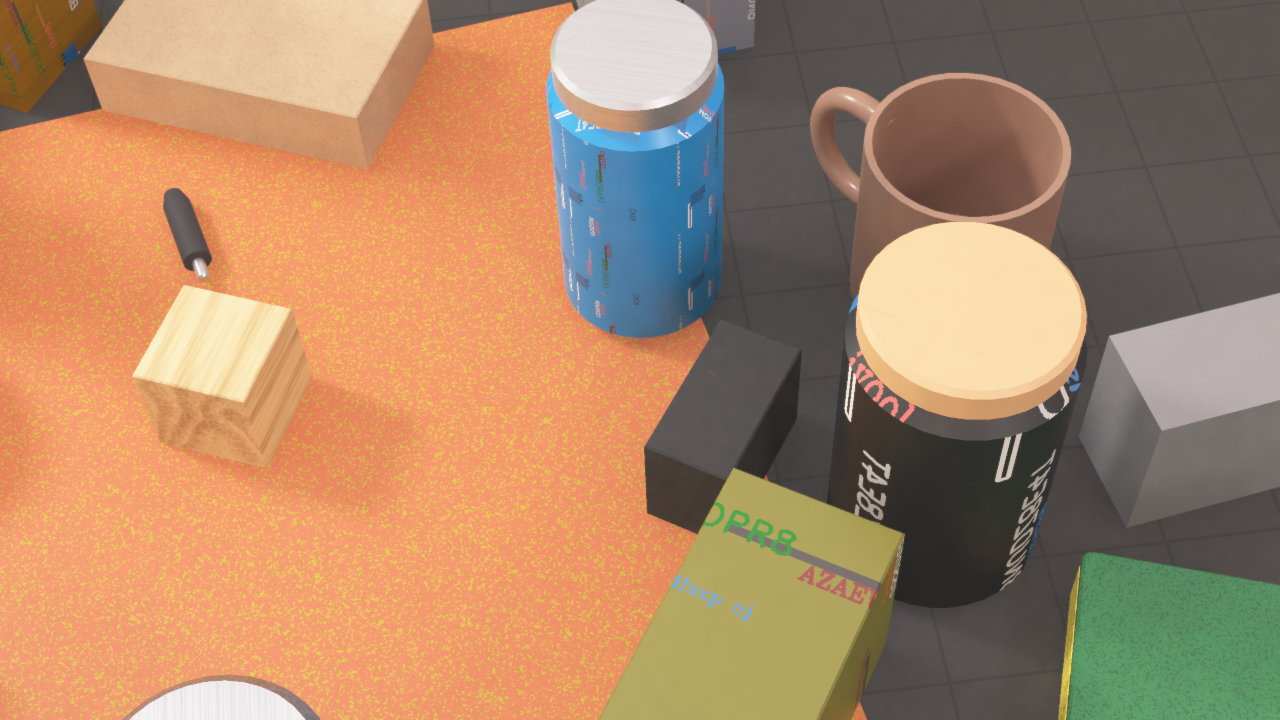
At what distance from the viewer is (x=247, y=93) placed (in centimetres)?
78.4

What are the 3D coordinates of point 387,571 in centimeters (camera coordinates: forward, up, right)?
(67.8, -8.0, -9.5)

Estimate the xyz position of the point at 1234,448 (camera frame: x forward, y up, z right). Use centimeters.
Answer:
(65.6, -3.2, 21.7)

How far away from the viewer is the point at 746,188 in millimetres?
790

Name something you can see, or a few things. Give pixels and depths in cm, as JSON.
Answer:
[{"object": "cube", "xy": [224, 375], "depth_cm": 67.8}, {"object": "box", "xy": [721, 423], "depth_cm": 65.7}]

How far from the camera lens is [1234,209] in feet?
2.543

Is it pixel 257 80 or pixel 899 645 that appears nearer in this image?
pixel 899 645

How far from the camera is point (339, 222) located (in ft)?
2.569

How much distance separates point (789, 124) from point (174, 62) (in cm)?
27.5

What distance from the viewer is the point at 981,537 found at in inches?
24.37

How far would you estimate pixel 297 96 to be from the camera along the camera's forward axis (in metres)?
0.782

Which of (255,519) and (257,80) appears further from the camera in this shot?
(257,80)

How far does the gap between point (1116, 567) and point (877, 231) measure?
0.157 meters

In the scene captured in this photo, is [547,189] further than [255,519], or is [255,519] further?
[547,189]

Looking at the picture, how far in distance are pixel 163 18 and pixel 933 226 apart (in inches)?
15.60

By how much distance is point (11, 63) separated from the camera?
31.76 inches

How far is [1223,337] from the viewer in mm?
653

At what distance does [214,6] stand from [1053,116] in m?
0.380
